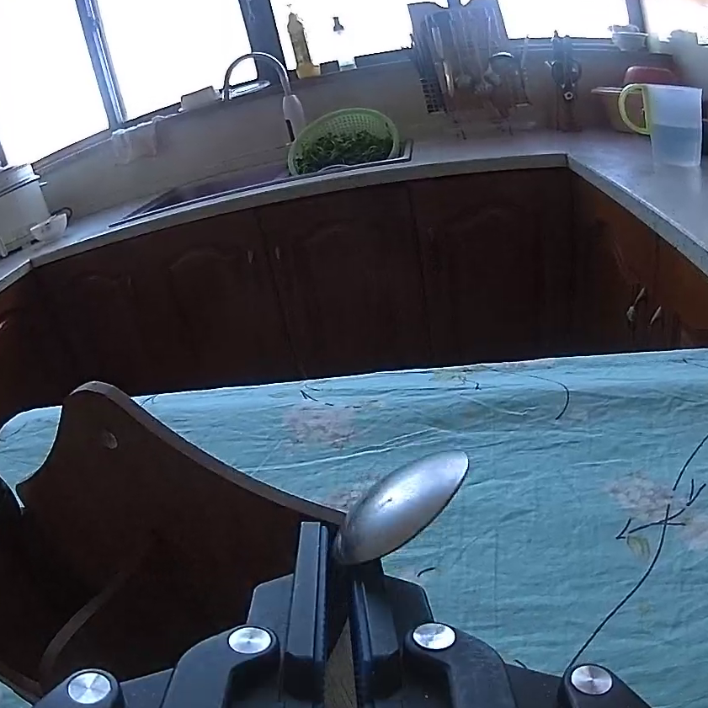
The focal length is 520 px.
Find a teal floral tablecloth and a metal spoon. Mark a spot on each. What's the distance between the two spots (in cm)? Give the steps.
Teal floral tablecloth: at (650, 584), depth ≈ 22.5 cm
Metal spoon: at (406, 508), depth ≈ 9.8 cm
Offset across the image ≈ 17.7 cm
Depth offset = 22.5 - 9.8 = 12.7 cm
Straight-line distance = sqrt(offset across the image^2 + depth offset^2) = sqrt(17.7^2 + 12.7^2) = 21.8 cm
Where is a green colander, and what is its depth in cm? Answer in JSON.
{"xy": [347, 142], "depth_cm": 125.5}
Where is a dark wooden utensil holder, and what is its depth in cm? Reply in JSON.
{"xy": [145, 500], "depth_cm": 14.5}
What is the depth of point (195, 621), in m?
0.155
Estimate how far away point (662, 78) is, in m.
0.986
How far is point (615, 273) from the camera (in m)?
0.777
